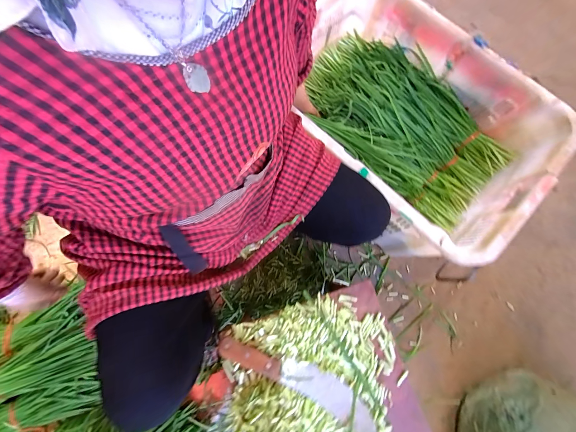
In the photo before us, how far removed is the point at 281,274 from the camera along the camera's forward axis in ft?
2.508

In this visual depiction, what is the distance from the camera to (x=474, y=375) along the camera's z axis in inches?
27.94

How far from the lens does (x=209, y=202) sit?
0.302 m

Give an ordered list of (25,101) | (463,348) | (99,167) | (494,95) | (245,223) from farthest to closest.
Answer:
1. (463,348)
2. (494,95)
3. (245,223)
4. (99,167)
5. (25,101)

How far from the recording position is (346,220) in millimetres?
514

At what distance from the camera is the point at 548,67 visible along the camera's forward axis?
0.861m

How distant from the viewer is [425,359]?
0.738 metres

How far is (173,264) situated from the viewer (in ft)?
1.348

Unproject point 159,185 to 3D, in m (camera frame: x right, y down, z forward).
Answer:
(-0.125, -0.030, 0.237)

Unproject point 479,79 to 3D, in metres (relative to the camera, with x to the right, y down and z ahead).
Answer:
(0.463, -0.331, 0.588)

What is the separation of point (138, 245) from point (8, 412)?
0.632 metres

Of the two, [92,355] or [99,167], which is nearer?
[99,167]

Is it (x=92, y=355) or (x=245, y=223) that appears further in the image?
(x=92, y=355)

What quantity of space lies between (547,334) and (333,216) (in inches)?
31.00

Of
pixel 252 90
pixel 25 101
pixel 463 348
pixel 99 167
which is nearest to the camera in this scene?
pixel 25 101

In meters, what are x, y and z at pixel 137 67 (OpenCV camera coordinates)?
(-0.108, -0.106, 0.174)

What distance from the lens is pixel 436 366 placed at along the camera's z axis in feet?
2.368

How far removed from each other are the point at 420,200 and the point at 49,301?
85.5 cm

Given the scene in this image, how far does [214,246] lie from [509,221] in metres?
0.573

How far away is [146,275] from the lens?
378 millimetres

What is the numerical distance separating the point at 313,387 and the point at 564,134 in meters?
0.715

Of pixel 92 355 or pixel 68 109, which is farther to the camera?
pixel 92 355

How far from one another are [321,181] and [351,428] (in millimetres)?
420
